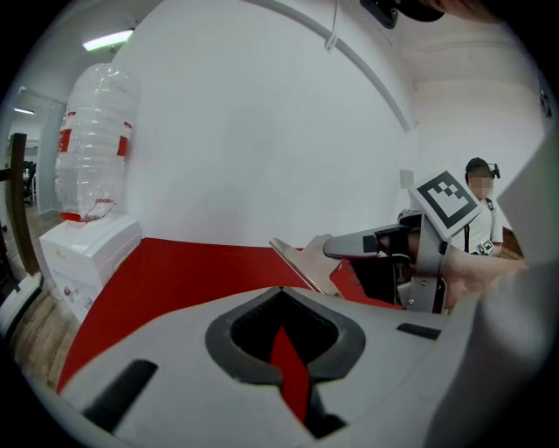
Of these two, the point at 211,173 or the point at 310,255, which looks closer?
the point at 310,255

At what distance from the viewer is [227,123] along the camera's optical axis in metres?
0.43

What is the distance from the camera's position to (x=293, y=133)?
1.792 ft

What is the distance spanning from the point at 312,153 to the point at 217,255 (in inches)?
25.55

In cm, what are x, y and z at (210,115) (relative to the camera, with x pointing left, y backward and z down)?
(26.7, -39.2, -41.6)

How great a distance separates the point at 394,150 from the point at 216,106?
1.47 metres

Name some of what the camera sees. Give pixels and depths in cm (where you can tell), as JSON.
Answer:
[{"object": "clip", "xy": [300, 262], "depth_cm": 19.4}, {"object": "person", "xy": [484, 201]}]

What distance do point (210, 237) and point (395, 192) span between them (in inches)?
66.11

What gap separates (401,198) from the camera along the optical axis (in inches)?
48.47

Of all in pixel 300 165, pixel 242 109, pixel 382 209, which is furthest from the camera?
pixel 382 209

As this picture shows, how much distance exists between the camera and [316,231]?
78.1 cm

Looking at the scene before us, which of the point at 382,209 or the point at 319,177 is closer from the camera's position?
the point at 319,177

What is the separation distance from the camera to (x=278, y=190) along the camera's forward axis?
0.60 metres

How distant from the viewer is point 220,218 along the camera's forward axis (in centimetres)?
53.6

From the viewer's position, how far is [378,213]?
1.06 metres

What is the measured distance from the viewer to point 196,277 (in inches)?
13.63

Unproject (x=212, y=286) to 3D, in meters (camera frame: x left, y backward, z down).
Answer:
(0.195, -0.338, 0.183)

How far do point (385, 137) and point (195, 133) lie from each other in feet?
4.46
